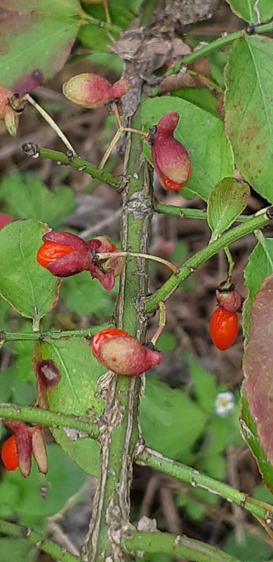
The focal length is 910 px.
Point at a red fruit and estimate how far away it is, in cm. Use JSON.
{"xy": [169, 154], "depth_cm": 12.5}
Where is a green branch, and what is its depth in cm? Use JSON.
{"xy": [74, 164], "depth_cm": 12.7}
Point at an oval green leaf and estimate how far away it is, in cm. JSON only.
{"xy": [75, 395], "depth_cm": 13.1}
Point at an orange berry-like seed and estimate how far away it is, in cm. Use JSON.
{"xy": [223, 328], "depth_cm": 14.1}
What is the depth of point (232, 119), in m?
0.13
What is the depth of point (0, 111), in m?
0.13
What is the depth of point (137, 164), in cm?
13.9
